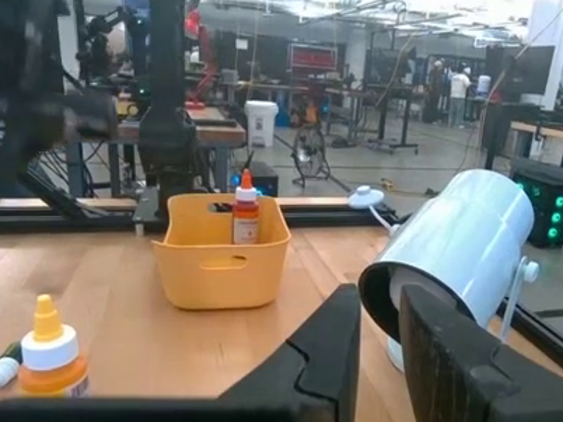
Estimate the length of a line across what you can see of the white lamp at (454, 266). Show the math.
True span: about 13.8 cm
Opposite edges: (359, 281), (522, 257)
Apparent span = sqrt((522 - 359)^2 + (281 - 257)^2) = 165 px
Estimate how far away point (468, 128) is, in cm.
433.0
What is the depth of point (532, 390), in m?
0.060
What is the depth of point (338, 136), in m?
4.416
